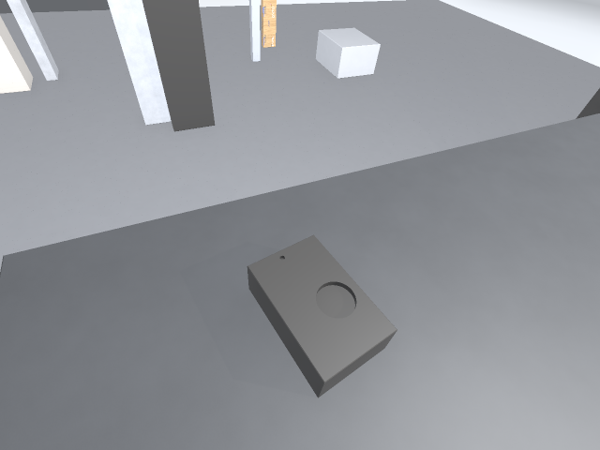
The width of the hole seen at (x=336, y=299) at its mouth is 3.0 cm.
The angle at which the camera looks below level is 47°.
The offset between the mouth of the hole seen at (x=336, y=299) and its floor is 0.5 cm.
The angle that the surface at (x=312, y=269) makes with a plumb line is 90°.
